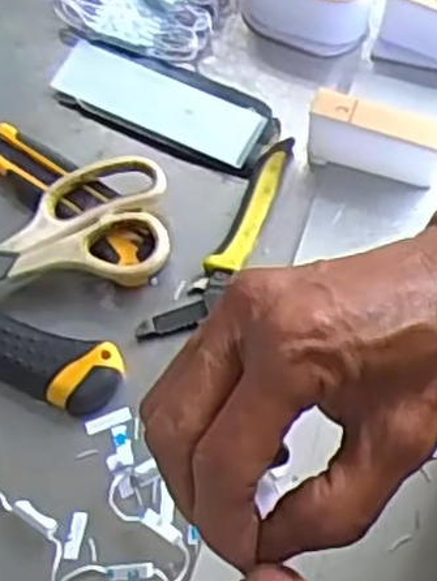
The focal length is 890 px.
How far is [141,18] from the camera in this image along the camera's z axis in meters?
0.601

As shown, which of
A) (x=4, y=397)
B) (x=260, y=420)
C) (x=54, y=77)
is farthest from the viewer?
(x=54, y=77)

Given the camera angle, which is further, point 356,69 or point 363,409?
point 356,69

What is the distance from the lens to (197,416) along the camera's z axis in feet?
0.877

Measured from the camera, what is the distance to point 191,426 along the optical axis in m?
0.267

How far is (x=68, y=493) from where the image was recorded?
1.577 feet

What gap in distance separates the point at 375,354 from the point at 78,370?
0.859 feet

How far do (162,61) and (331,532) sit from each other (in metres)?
0.399

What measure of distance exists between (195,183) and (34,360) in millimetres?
152

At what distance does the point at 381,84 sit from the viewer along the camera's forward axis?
1.958 ft

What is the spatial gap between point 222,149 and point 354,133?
0.087m

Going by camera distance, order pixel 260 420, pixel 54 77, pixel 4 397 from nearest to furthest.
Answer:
pixel 260 420 → pixel 4 397 → pixel 54 77

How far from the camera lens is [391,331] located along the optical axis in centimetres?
26.2

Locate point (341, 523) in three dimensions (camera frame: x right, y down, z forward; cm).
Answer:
(3.8, 7.2, 26.7)

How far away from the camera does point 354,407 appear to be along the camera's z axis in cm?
26.9

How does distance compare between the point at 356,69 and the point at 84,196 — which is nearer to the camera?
the point at 84,196

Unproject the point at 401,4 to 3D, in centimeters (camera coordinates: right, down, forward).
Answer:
(11.7, -18.1, 57.3)

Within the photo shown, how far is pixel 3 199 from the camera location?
22.01 inches

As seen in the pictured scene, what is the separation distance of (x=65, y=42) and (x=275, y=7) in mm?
139

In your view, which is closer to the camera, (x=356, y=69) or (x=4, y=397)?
(x=4, y=397)

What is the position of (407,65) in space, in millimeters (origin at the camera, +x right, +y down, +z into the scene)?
(128, -150, 602)

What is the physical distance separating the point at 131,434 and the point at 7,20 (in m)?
0.304

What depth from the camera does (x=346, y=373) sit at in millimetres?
256
